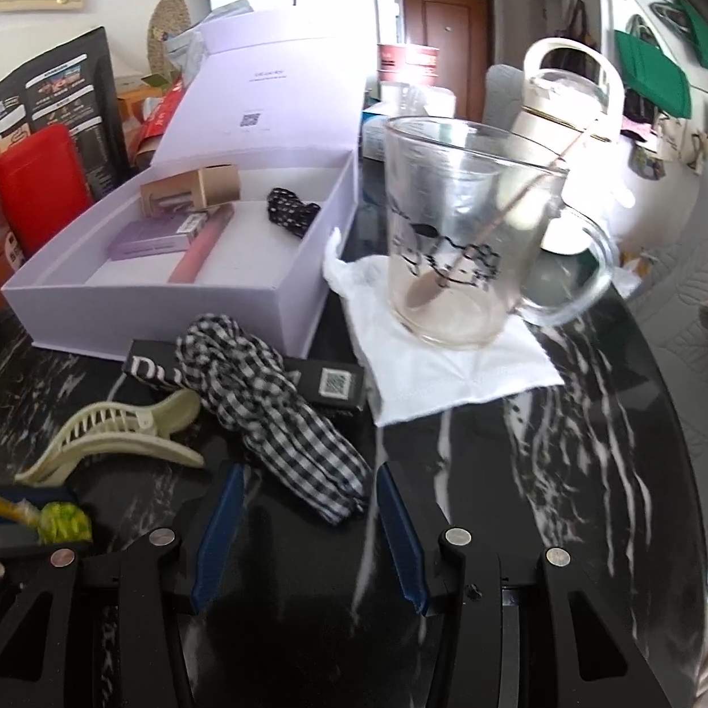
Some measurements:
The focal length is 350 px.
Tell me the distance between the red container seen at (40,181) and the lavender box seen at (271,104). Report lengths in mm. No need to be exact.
approx. 246 millimeters
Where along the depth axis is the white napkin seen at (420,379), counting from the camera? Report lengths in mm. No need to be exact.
approx. 166 millimeters
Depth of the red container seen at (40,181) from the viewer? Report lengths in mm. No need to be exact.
approx. 226 millimeters
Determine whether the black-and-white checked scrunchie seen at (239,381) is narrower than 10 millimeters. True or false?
false
